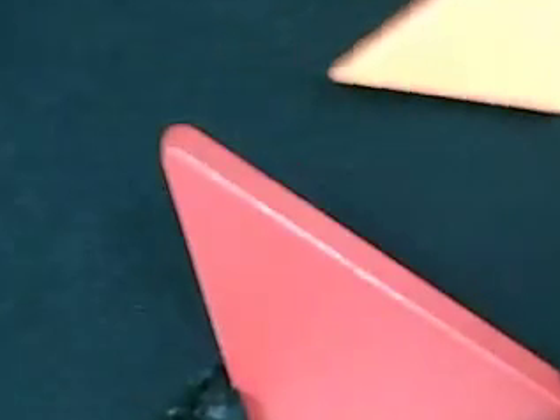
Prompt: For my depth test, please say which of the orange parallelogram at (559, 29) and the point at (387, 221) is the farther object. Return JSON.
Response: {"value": "point at (387, 221)"}

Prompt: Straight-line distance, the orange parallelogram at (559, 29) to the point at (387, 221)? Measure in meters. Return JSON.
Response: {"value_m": 0.047}

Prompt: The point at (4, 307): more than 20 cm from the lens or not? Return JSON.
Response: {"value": false}

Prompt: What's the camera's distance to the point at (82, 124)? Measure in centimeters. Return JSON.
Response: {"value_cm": 15.0}

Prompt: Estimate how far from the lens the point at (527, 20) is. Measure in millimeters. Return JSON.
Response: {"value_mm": 133}

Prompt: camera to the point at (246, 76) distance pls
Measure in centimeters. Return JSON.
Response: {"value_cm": 14.6}

